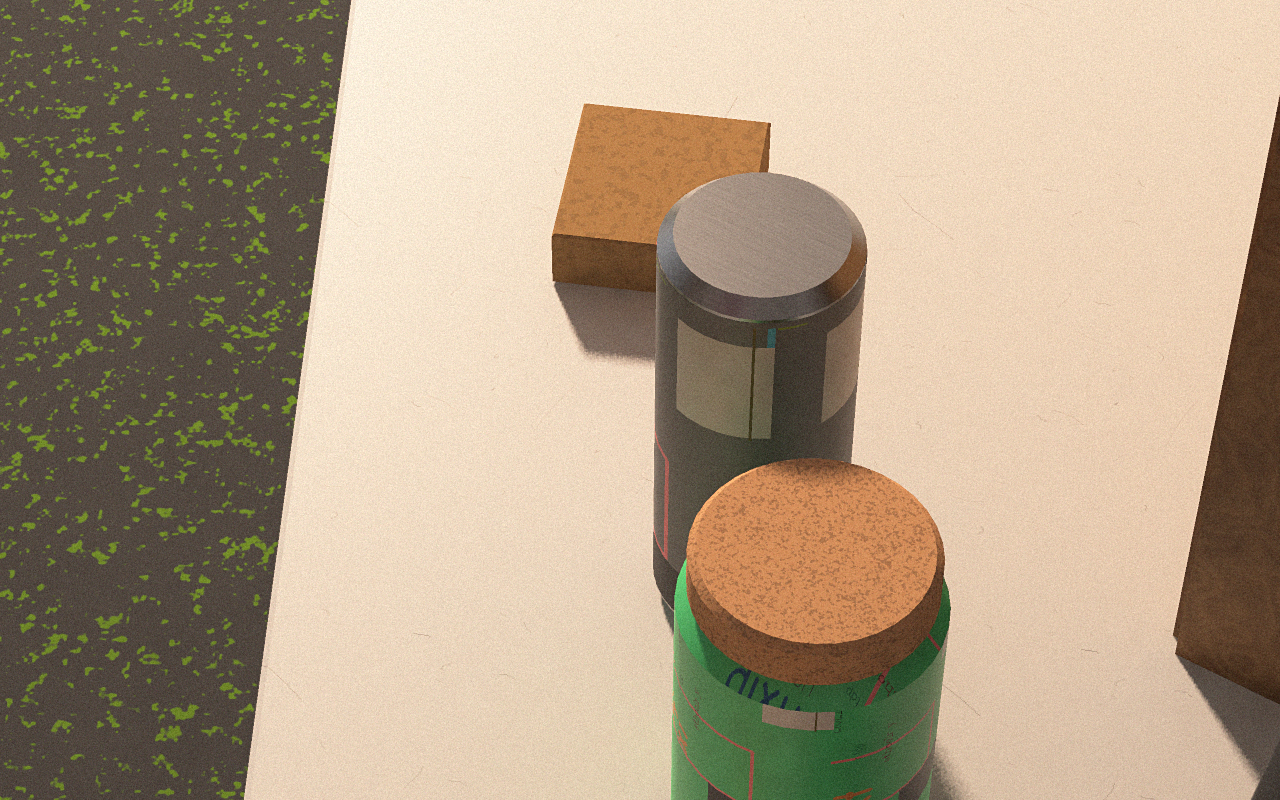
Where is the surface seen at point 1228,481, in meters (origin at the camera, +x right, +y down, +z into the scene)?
(0.152, 0.021, 0.840)

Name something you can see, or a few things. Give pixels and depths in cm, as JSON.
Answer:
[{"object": "jar", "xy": [809, 639], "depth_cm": 75.7}]

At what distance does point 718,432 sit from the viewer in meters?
0.835

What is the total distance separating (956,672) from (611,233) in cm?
17.9

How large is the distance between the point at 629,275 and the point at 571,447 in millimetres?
66

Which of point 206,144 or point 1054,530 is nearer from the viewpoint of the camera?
point 1054,530

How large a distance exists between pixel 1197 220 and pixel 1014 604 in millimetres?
169

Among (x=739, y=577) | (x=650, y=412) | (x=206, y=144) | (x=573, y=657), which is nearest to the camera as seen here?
(x=739, y=577)

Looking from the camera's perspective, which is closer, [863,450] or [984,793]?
[984,793]

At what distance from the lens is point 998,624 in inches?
35.59

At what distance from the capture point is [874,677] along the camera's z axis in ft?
2.524

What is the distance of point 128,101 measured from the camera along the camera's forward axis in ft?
6.964

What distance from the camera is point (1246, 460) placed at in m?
0.832

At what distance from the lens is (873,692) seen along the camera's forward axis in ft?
2.524

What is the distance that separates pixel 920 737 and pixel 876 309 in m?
0.219

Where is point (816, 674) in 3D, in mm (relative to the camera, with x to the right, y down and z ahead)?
(41, 64, 761)

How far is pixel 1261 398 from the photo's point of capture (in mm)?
814

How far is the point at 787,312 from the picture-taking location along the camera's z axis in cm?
80.2
